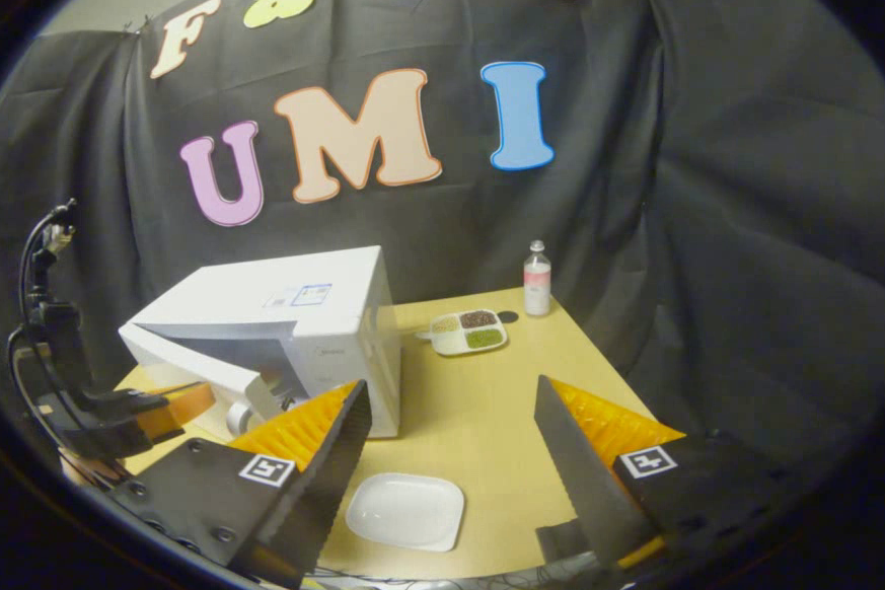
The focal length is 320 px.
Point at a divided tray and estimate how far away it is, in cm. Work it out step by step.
Location: (466, 332)
Opposite edges: (426, 338), (503, 327)
Apparent span = √((503 - 426)² + (338 - 327)²) = 78 px
True span ≈ 17.1 cm
Depth = focal length × true span / apparent span = 320 × 17.1 / 78 = 70.2 cm
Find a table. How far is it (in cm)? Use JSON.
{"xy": [497, 384], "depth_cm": 52.5}
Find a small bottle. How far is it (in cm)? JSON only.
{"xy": [537, 279], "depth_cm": 68.6}
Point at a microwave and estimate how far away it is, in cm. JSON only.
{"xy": [284, 313], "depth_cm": 36.5}
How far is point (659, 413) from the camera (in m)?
0.778
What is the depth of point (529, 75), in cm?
64.9
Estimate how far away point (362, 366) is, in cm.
34.5
